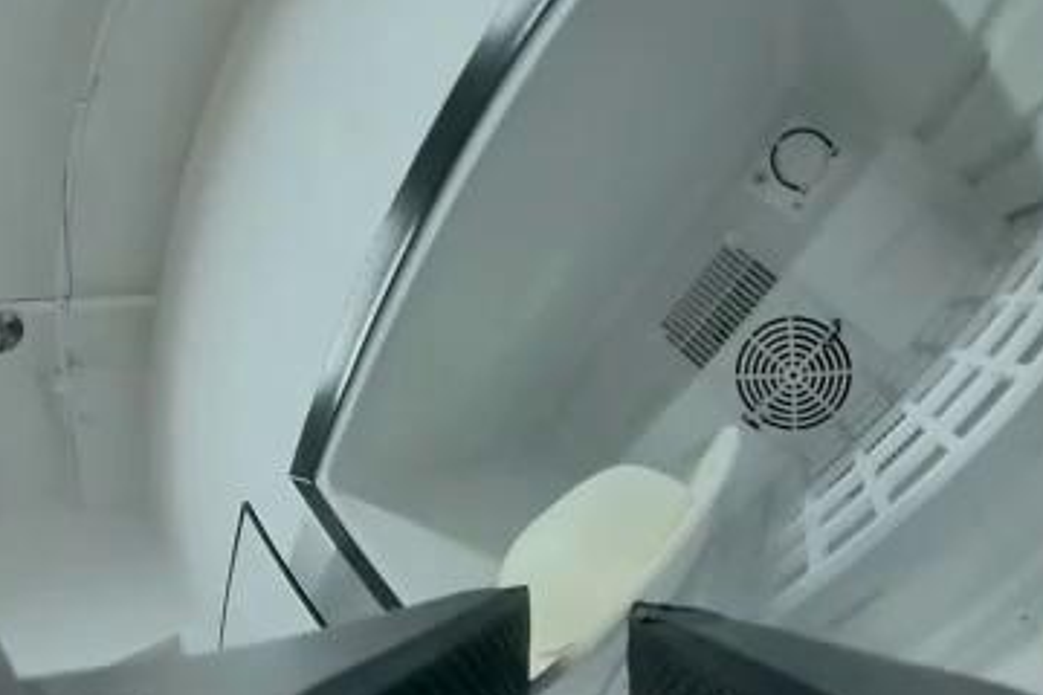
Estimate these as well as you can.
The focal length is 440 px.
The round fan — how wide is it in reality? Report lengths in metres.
about 0.082 metres
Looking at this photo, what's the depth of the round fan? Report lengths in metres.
about 0.282 metres
